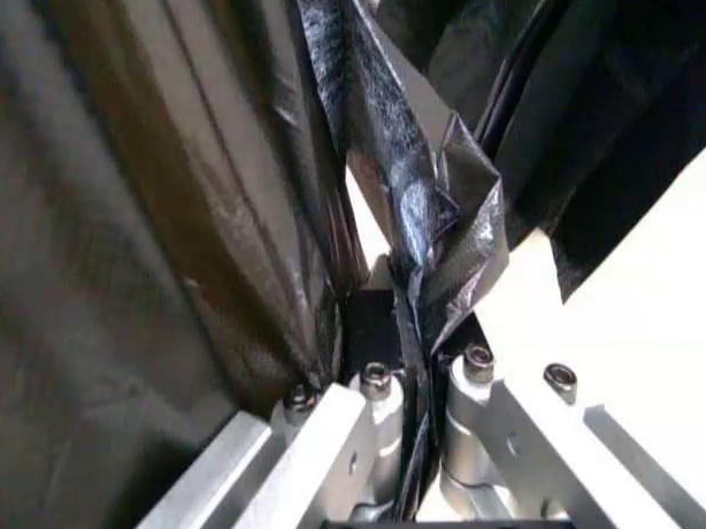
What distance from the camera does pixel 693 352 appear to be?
236mm

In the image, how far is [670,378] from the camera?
0.798 feet

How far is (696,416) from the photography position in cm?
23.4

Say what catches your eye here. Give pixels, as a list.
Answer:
- bag (414, 212)

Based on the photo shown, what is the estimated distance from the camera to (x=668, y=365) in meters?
0.245

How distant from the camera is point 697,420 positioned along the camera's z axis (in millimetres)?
234
